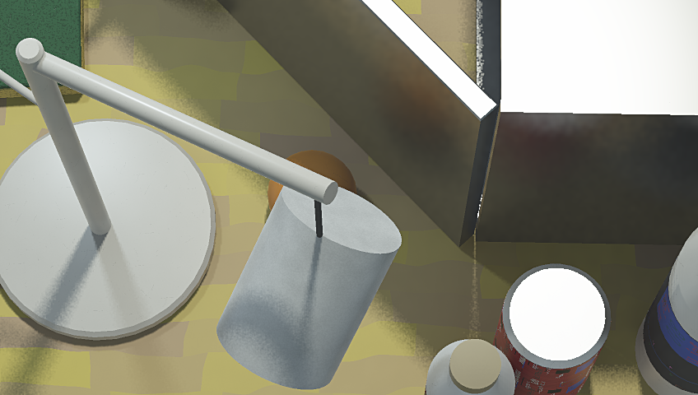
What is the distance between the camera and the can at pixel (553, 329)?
about 4.0 ft
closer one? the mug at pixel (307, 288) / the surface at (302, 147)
the mug at pixel (307, 288)
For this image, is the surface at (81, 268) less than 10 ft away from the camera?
yes
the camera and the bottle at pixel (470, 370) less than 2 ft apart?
no
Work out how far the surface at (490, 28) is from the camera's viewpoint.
about 4.6 ft
